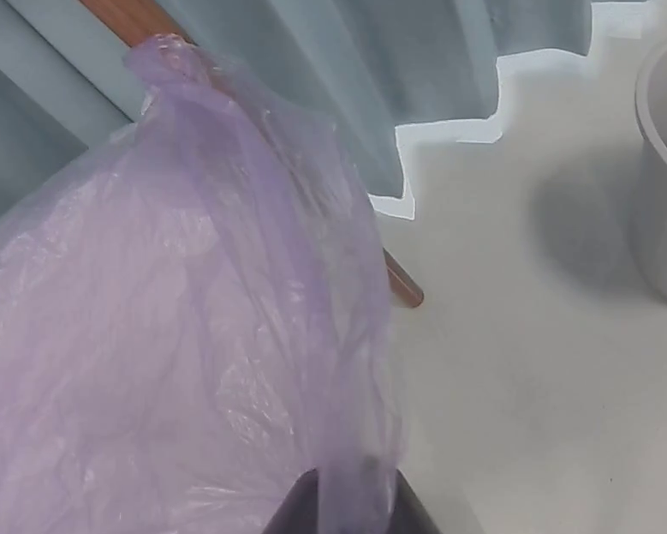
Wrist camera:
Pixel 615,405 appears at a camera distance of 42.4 centimetres.
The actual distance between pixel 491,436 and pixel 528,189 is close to 33.2 centimetres.
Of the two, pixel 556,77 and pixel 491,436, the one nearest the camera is pixel 491,436.
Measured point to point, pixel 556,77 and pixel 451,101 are 19.3 centimetres apart.
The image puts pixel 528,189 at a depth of 58.0 centimetres.
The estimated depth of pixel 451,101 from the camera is 61.7 centimetres.
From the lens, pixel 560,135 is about 58.7 centimetres away.
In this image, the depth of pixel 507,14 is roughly 57.3 centimetres.
